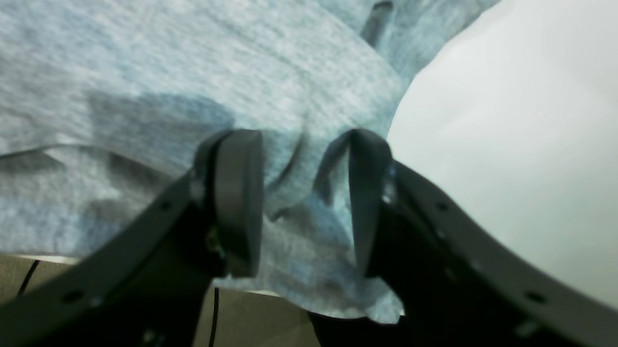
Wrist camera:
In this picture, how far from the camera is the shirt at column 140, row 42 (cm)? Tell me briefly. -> About 11.1 centimetres from the camera.
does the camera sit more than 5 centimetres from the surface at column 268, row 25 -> yes
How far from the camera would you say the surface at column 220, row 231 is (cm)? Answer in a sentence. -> The camera is 8.3 centimetres from the surface at column 220, row 231.
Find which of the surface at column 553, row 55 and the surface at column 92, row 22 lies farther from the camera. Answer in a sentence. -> The surface at column 553, row 55 is farther.
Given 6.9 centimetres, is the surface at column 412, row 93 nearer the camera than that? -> no
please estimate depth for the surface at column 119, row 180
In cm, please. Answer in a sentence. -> That's 12.7 centimetres.
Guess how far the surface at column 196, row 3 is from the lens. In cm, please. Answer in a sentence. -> It's 11.0 centimetres away.
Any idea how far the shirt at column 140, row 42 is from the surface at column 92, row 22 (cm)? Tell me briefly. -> Roughly 1.3 centimetres in a straight line.
